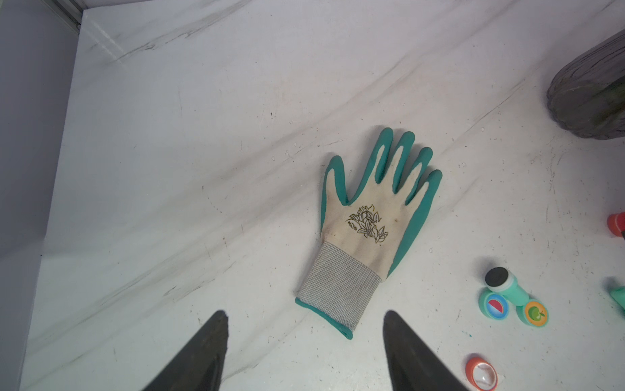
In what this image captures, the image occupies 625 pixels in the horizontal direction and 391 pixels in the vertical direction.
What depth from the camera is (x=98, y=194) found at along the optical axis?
11.44 inches

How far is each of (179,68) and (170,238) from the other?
23.3 centimetres

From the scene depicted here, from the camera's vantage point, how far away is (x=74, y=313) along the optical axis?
25.8 centimetres

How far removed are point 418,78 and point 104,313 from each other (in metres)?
0.481

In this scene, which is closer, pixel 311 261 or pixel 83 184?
pixel 311 261

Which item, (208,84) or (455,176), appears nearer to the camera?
(455,176)

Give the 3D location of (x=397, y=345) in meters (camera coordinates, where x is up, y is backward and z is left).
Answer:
(-0.052, -0.085, -0.032)

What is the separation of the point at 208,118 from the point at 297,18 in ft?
0.651

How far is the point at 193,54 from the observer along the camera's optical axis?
0.337m

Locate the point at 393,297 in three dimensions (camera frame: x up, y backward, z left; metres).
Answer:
(-0.106, -0.253, -0.089)

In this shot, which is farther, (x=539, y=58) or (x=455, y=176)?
(x=539, y=58)

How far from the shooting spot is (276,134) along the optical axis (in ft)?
0.995

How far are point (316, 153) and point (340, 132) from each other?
4.1cm

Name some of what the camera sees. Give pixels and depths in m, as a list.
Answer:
- green stamp [506,283]: 0.231 m

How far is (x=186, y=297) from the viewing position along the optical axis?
259mm

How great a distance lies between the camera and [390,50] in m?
0.329

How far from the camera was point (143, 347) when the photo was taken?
0.814 ft

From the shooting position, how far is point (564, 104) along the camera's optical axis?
279 mm
